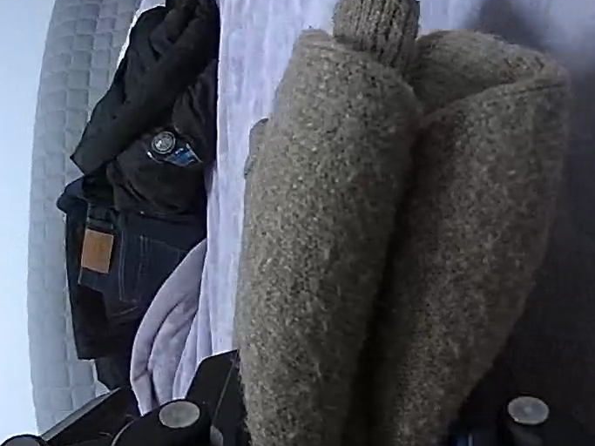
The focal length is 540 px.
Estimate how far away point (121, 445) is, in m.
0.070
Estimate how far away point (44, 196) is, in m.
1.493
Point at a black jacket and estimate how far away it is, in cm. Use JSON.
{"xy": [152, 135], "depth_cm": 86.5}
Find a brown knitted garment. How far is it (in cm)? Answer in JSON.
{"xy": [403, 174], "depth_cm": 8.3}
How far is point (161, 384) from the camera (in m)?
1.058
